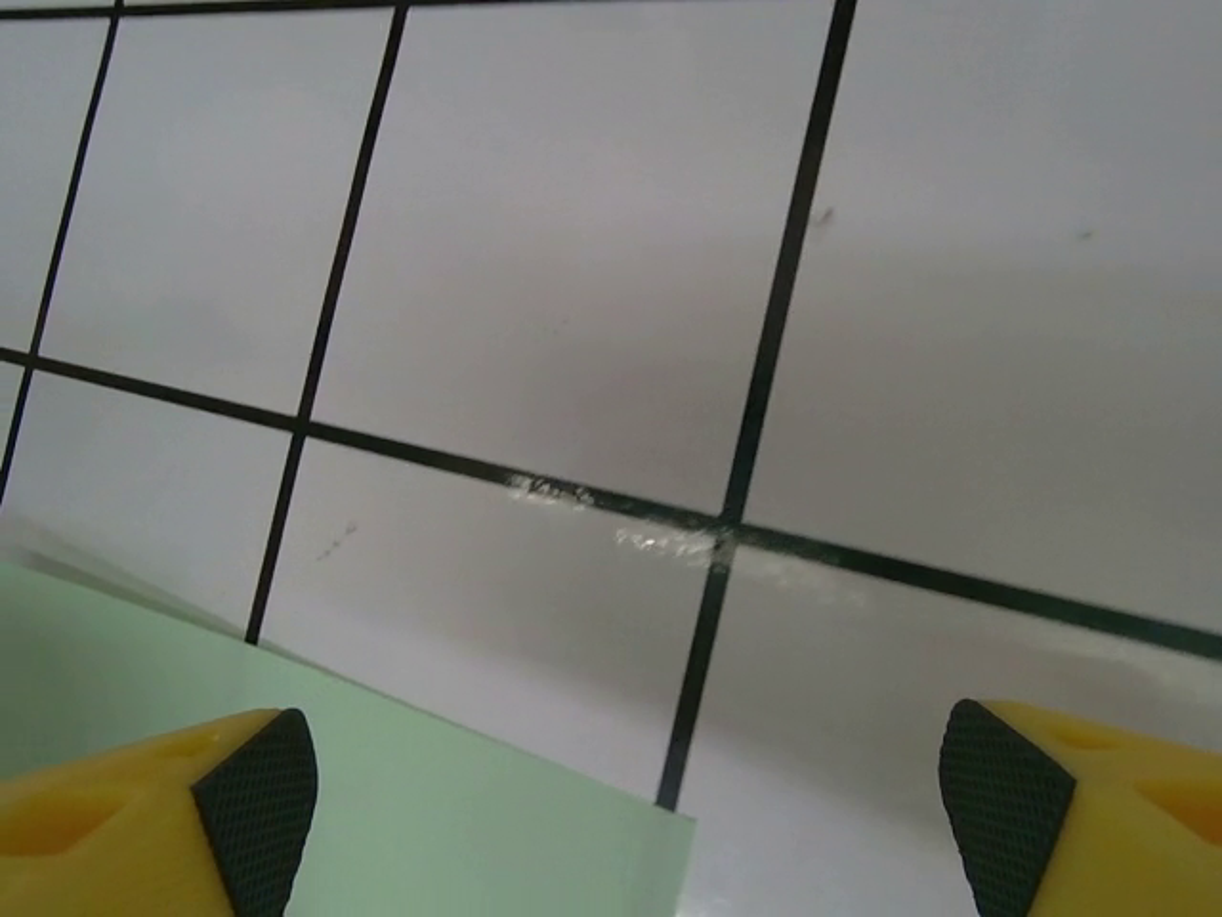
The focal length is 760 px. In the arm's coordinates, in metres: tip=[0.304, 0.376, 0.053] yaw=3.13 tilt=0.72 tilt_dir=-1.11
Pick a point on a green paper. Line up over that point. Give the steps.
Green paper: pixel (440, 822)
Going straight down, the gripper lands at: (712, 699)
Offset right in the image ≈ -0.056 m
Offset up in the image ≈ -0.026 m
Image right, in the arm's axes = (cos(yaw), sin(yaw)) = (cos(3.13), sin(3.13)) = (-1.000, 0.012)
Image up, in the arm's axes = (-sin(yaw), cos(yaw)) = (-0.012, -1.000)
Move = offset right · image right + offset up · image up = -0.056 · (-1.000, 0.012) + (-0.026) · (-0.012, -1.000) = (0.056, 0.025) m
Goal = tip + move = (0.304, 0.376) + (0.056, 0.025) = (0.360, 0.401) m
Distance to move = √(0.056² + 0.025²) = 0.061 m
Already lined up (within 0.02 m)? 0.061 ≥ 0.02, so no
